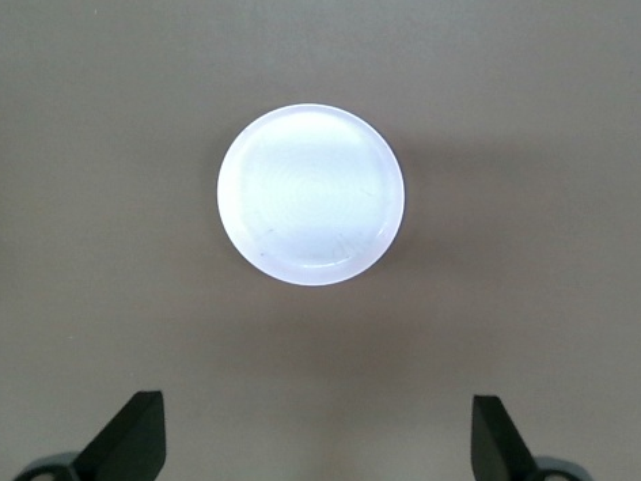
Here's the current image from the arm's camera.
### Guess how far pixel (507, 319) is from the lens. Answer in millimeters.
Approx. 564 millimeters

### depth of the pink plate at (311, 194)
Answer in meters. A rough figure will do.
Approx. 0.53 meters

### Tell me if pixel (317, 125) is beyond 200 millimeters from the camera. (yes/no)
Yes

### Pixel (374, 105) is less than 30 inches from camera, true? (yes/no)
Yes

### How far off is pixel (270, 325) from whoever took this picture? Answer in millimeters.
Approx. 589 millimeters

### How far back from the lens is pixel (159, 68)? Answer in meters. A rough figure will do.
Approx. 0.51 meters

